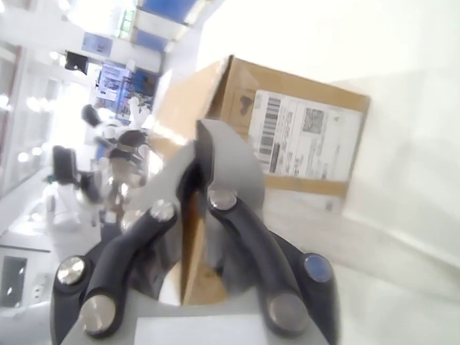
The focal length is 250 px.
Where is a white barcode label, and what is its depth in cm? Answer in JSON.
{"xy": [296, 136], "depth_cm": 24.0}
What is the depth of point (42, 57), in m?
5.877
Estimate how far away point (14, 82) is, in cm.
567.9
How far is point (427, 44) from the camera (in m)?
0.207
